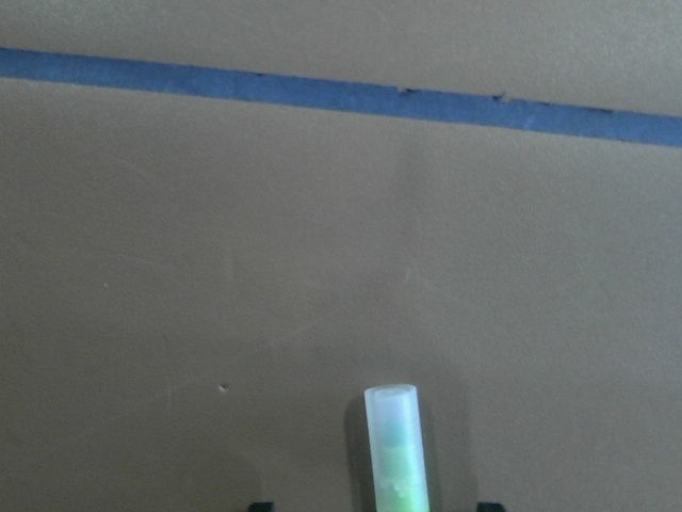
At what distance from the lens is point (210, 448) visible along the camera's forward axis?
0.512ft

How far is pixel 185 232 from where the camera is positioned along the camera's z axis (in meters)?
0.160

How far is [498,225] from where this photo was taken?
158 millimetres

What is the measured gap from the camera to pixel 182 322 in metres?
0.158

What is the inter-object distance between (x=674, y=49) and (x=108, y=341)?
207 millimetres

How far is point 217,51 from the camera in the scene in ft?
0.536

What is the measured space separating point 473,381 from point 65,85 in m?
0.164

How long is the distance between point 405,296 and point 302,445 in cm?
5.7

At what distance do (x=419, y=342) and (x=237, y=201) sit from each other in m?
0.074

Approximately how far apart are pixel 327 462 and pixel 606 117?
5.58 inches

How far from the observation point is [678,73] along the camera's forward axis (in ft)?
0.527

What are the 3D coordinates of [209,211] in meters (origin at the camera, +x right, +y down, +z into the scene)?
(-0.043, -0.015, 0.160)

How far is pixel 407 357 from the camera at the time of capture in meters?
0.156

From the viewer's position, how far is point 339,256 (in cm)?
15.9

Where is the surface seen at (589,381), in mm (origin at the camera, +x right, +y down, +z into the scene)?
(78, 38, 155)

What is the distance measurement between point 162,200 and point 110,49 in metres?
0.054

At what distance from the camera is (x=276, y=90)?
0.162 metres

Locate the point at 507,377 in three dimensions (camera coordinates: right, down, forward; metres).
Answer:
(0.052, 0.037, 0.156)
